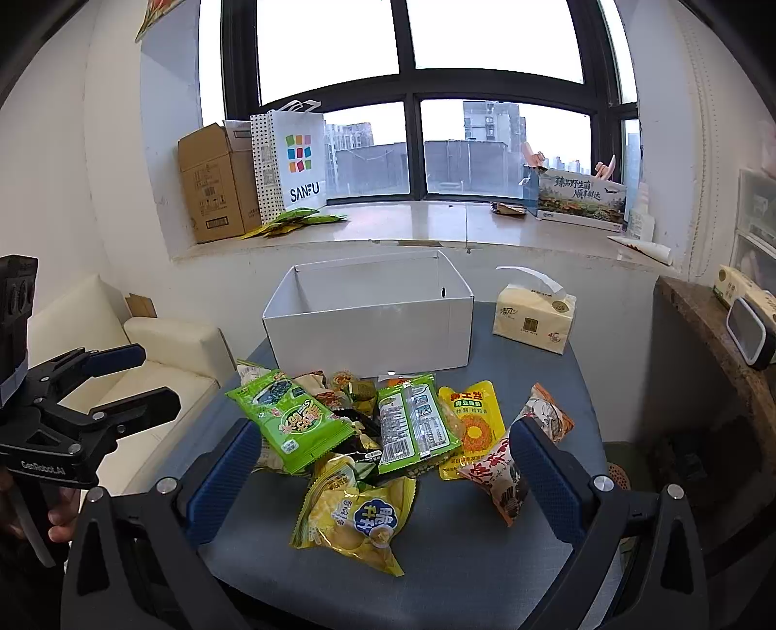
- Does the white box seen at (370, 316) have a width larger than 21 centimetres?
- Yes
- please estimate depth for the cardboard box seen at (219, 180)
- 73.8 centimetres
